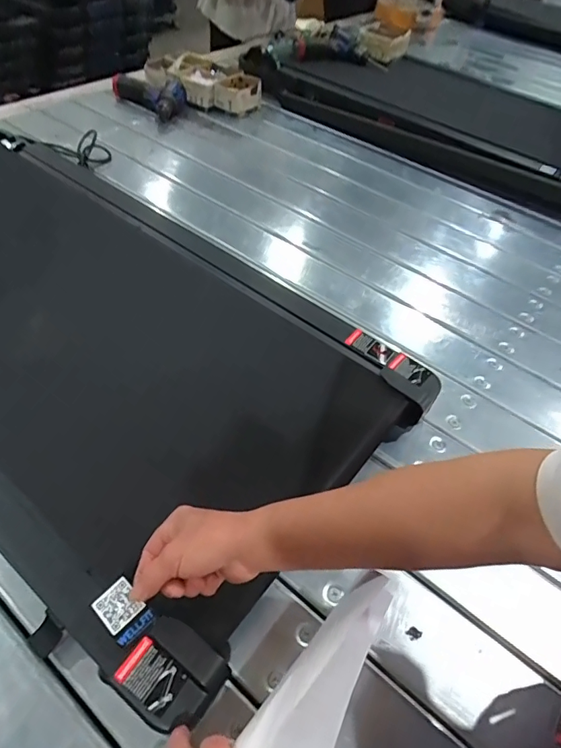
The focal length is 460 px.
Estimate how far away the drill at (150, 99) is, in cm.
128.1
